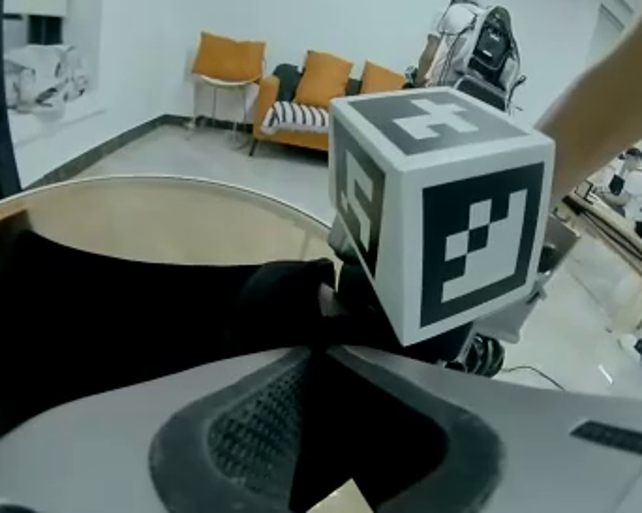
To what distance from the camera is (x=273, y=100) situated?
5.513ft

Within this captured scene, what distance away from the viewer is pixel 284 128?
1650 millimetres

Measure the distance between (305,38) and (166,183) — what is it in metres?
2.133

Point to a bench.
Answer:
[637, 247]

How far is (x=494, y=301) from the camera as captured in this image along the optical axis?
0.100 metres

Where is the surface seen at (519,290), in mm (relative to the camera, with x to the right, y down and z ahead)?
(78, 16, 101)

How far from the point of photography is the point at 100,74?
40.63 inches

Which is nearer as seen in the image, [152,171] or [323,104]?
[152,171]

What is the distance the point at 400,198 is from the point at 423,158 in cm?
1.3

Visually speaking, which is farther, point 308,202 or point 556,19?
point 556,19

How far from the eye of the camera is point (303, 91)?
6.169 feet

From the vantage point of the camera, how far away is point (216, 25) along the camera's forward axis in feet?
5.505

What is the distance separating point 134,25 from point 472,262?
204.8 centimetres

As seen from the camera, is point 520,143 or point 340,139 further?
point 340,139

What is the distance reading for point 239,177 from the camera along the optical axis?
152.5cm

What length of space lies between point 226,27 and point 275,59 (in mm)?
475

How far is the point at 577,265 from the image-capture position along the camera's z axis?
1.582 meters

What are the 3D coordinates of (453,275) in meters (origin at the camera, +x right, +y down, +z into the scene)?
(0.043, 0.007, 0.089)
